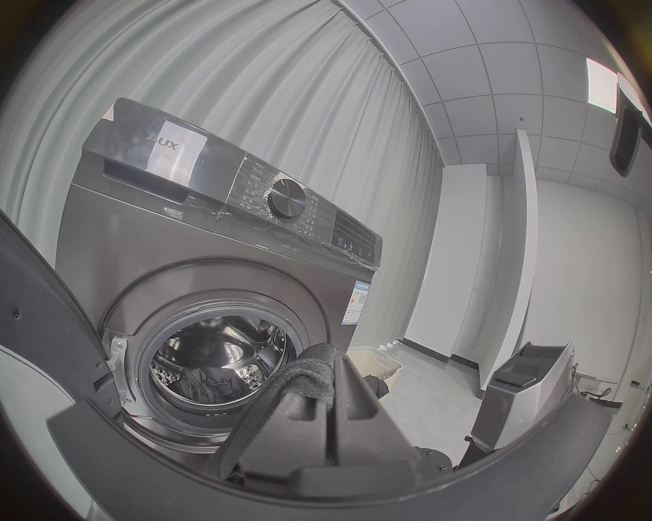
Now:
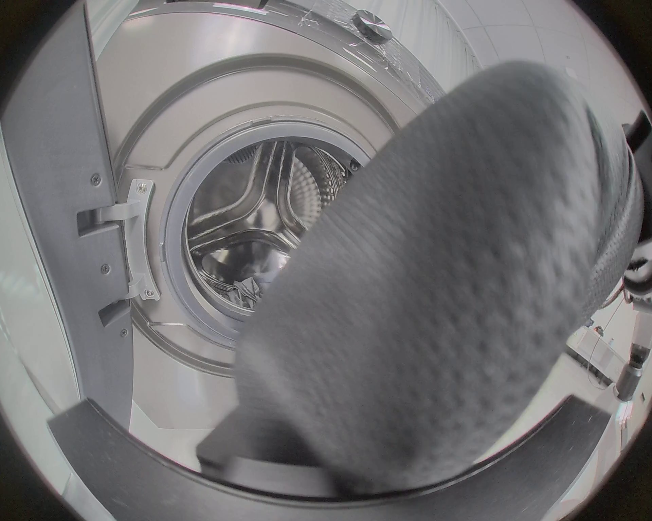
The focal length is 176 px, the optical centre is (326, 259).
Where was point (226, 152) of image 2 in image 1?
[172, 330]
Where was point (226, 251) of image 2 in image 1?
[178, 339]
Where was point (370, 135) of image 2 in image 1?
[281, 297]
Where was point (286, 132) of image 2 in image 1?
[211, 315]
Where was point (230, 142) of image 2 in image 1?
[174, 325]
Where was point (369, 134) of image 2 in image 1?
[279, 296]
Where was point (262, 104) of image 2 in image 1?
[193, 294]
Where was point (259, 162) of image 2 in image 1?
hidden
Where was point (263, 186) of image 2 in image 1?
hidden
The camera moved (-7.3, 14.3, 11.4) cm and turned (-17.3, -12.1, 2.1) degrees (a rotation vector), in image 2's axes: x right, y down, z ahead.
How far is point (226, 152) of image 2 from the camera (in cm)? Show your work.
In image 1: (172, 330)
Lens distortion: too large to triangulate
Estimated depth ≈ 13.7 cm
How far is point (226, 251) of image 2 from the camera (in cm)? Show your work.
In image 1: (178, 339)
Lens distortion: too large to triangulate
Estimated depth ≈ 47.3 cm
